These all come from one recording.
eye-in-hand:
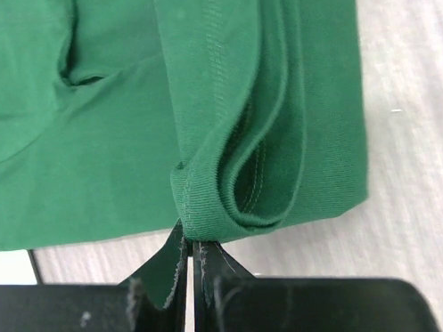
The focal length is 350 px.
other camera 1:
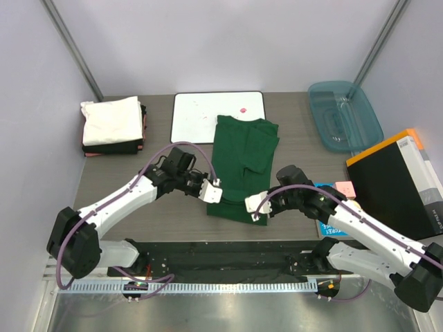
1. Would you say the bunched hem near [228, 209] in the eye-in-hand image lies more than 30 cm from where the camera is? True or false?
False
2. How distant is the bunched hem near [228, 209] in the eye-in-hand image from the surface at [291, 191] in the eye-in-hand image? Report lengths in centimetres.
4.9 cm
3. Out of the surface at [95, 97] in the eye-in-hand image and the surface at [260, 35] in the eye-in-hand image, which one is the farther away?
The surface at [95, 97] in the eye-in-hand image
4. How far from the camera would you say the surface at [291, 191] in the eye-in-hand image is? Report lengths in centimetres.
16.1 cm
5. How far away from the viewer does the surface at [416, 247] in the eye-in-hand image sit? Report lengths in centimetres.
21.5 cm
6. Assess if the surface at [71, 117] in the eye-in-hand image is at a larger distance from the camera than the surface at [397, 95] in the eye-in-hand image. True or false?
True
